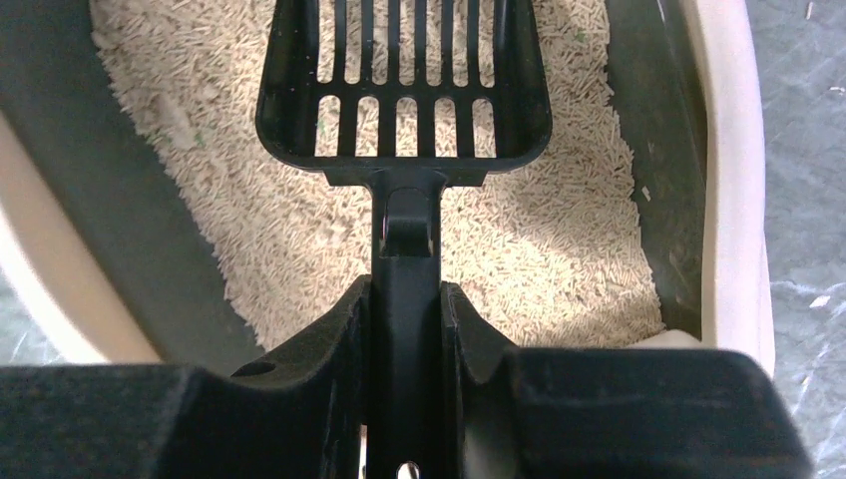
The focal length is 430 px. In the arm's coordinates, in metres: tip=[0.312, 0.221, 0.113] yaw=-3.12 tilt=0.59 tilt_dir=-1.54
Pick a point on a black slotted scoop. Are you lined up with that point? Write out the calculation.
Black slotted scoop: at (409, 408)
Going straight down, the gripper lands at: (414, 291)
Error right in the image ≈ 0.001 m
Error up in the image ≈ -0.017 m
Image right, in the arm's axes = (cos(yaw), sin(yaw)) = (cos(-3.12), sin(-3.12)) = (-1.000, -0.022)
Image up, in the arm's axes = (-sin(yaw), cos(yaw)) = (0.022, -1.000)
Move = error right × image right + error up × image up = 0.001 × (-1.000, -0.022) + (-0.017) × (0.022, -1.000) = (-0.001, 0.017) m
Target = tip + move = (0.312, 0.221) + (-0.001, 0.017) = (0.311, 0.238) m
Distance to move = √((-0.001)² + 0.017²) = 0.017 m
Lined up (within 0.02 m)? 0.017 < 0.02, so yes
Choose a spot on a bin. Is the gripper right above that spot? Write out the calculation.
Bin: at (110, 264)
Going straight down, the gripper lands at: (414, 291)
Error right in the image ≈ -0.135 m
Error up in the image ≈ -0.004 m
Image right, in the arm's axes = (cos(yaw), sin(yaw)) = (cos(-3.12), sin(-3.12)) = (-1.000, -0.022)
Image up, in the arm's axes = (-sin(yaw), cos(yaw)) = (0.022, -1.000)
Move = error right × image right + error up × image up = -0.135 × (-1.000, -0.022) + (-0.004) × (0.022, -1.000) = (0.135, 0.007) m
Target = tip + move = (0.312, 0.221) + (0.135, 0.007) = (0.447, 0.228) m
Distance to move = √(0.135² + 0.007²) = 0.135 m
Lined up (within 0.02 m)? 0.135 ≥ 0.02, so no
